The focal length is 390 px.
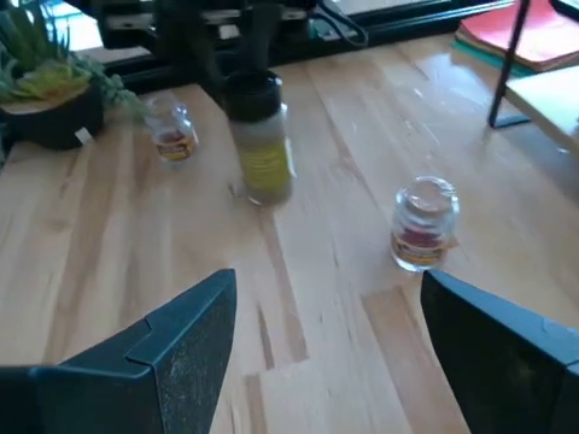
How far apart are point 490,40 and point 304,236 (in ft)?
1.186

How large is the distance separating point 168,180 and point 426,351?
27.5 centimetres

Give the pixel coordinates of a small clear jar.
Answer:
[423,223]

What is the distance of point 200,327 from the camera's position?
0.077 metres

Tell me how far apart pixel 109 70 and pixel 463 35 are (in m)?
0.460

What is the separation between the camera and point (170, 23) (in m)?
0.292

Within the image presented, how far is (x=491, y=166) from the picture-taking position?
348mm

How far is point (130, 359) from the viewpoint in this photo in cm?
6.0

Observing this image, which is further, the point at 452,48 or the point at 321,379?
the point at 452,48

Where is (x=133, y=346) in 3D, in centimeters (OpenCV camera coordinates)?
(-2.6, 2.1, 6.4)

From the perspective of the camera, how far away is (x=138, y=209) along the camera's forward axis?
360 mm

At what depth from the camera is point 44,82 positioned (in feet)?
1.288

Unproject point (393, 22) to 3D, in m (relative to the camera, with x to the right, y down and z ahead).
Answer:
(0.145, -0.270, 0.540)

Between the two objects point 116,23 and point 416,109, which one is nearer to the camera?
point 116,23

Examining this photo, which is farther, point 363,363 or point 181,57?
point 181,57

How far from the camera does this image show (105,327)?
27.9 cm

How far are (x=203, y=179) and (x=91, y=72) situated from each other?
0.604 feet

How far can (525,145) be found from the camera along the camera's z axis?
362mm
